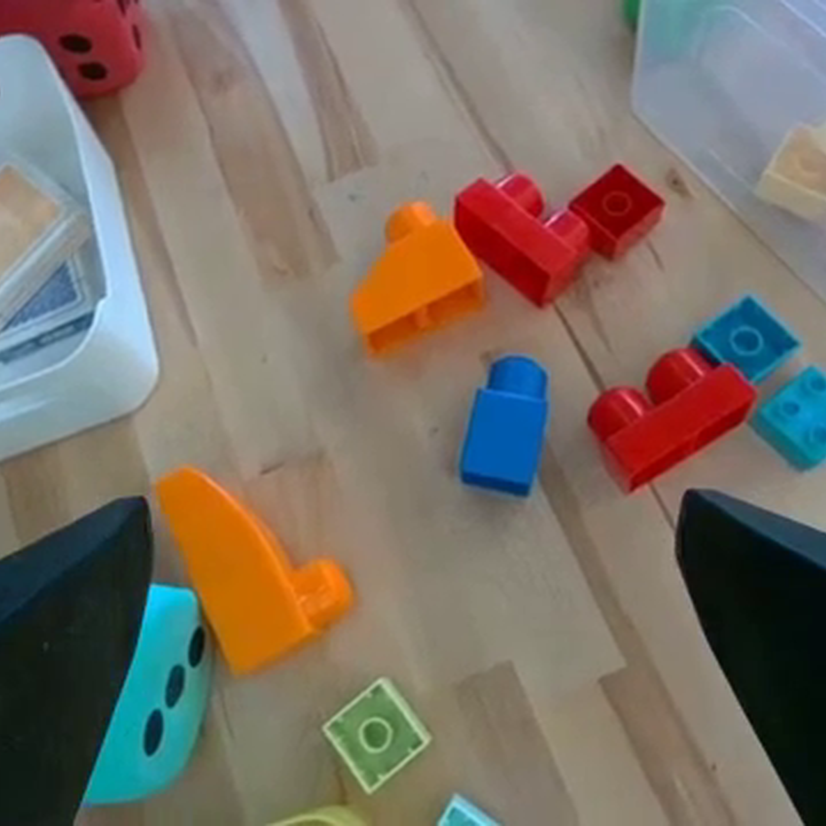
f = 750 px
**Is the gripper currently to the right of the blue peg block @ (x=742, y=340), so that it must move left?
a. Yes
b. No**
b

**Is the red stud block @ (x=533, y=251) less than 0.6 m from where the fingers end?
a. No
b. Yes**
b

**how far in front of the tool tip is the blue peg block @ (x=742, y=340), along the approach
a. 0.222 m
b. 0.101 m**
a

